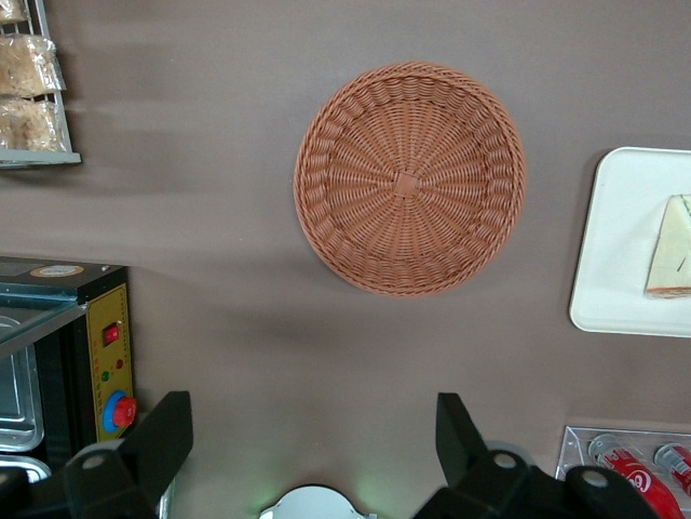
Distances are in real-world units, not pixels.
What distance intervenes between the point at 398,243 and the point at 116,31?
18.52 inches

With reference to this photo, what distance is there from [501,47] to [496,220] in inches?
8.81

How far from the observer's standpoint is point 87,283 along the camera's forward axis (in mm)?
523

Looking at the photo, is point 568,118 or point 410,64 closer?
point 410,64

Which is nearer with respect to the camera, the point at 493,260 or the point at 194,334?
the point at 493,260

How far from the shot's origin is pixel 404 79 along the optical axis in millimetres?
511

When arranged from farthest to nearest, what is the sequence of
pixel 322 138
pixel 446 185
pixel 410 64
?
pixel 446 185
pixel 322 138
pixel 410 64

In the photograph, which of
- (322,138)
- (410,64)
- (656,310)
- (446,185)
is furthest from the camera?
(656,310)

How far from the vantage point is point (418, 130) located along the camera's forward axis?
557 mm

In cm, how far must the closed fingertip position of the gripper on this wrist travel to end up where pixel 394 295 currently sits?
41.0

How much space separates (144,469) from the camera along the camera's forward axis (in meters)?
0.114

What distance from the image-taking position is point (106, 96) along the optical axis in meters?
0.568

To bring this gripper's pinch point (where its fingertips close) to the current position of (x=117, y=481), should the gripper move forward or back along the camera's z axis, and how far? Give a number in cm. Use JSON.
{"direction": "back", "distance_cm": 6.7}

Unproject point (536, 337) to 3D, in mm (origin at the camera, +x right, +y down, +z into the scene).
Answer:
(285, 111, 635)

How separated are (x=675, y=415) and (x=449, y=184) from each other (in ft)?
1.707

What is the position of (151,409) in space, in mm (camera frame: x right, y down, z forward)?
(-321, 235, 680)

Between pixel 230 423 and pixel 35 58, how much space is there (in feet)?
1.881

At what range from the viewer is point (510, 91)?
1.814 feet

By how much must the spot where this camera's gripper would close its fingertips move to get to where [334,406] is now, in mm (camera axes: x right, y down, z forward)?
(-11, 173, 507)

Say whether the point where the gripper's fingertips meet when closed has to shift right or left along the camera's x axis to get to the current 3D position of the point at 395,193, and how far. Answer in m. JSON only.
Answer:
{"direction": "right", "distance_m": 0.077}

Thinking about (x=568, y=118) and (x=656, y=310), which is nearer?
(x=568, y=118)

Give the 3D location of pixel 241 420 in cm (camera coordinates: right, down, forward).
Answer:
(-17.5, 25.2, 68.1)

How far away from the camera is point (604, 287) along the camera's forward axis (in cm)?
61.1

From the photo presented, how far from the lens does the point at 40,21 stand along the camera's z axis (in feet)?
1.737

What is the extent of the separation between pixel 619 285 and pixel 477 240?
0.234 meters

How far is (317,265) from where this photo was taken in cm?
61.6

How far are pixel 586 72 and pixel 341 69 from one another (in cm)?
32.1
